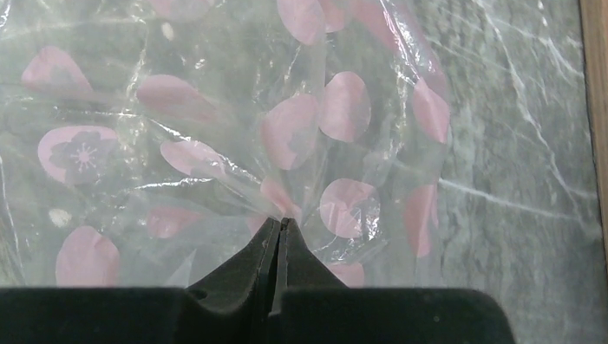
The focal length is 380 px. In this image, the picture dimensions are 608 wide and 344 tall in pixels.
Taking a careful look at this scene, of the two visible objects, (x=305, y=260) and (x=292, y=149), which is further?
(x=292, y=149)

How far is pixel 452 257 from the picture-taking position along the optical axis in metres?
0.256

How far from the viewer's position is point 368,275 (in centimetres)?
21.6

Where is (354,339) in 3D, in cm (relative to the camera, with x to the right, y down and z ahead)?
(0.4, 1.4, 3.1)

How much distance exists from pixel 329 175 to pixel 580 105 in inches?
7.82

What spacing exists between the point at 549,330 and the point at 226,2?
1.086ft

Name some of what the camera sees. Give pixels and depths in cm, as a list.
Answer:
- bag (216, 129): 18.0 cm

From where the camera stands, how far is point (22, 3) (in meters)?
0.164

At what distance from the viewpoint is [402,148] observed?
0.207 meters

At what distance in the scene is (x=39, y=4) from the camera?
166 millimetres

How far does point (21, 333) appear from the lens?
0.099ft

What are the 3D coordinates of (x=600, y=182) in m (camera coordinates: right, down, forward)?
(0.218, 0.008, 0.279)

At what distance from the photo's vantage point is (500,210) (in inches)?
10.27

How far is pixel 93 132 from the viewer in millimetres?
171

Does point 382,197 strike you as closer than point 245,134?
No

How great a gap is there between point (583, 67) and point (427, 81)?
0.134 meters

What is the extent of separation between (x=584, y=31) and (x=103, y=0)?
0.290 m
